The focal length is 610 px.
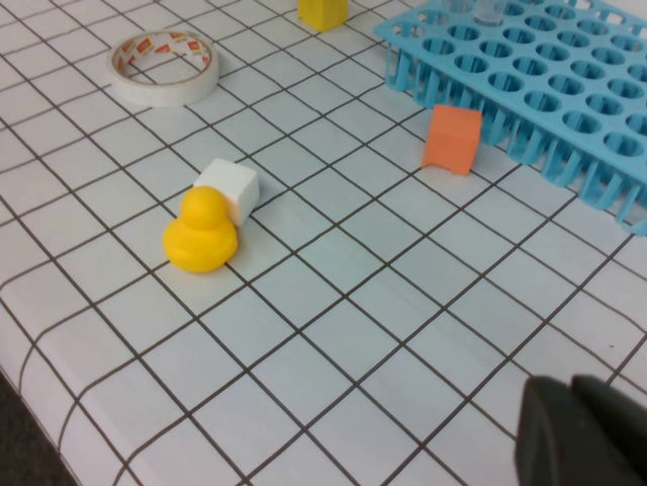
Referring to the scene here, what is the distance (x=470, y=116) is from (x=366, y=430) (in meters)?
0.254

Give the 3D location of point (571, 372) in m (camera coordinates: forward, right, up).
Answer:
(0.353, 0.147, -0.070)

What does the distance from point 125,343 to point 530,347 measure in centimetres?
23.6

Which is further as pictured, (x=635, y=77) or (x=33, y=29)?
(x=33, y=29)

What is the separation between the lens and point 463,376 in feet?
1.137

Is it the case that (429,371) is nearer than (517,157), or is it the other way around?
(429,371)

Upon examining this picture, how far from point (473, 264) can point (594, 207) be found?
111mm

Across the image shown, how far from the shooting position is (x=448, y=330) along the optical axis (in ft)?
1.205

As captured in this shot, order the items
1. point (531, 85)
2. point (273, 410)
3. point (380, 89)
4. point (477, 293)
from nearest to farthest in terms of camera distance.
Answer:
1. point (273, 410)
2. point (477, 293)
3. point (531, 85)
4. point (380, 89)

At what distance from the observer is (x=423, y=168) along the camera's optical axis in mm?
473

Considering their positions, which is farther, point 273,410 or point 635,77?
point 635,77

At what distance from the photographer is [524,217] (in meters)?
0.434

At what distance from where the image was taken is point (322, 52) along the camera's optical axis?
0.591 metres

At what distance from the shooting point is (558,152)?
453 mm

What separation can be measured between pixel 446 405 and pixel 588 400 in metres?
0.243

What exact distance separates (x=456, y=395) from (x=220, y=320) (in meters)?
0.143

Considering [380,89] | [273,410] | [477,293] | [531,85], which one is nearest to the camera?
[273,410]

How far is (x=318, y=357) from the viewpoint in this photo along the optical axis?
1.150 feet

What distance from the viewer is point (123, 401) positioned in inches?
12.95

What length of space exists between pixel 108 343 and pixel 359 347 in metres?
0.145

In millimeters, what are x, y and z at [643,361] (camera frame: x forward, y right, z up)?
(360, 192, -66)

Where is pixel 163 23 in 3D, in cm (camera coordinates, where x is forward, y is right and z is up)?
(60.5, -14.9, 22.2)

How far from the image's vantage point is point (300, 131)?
499 mm
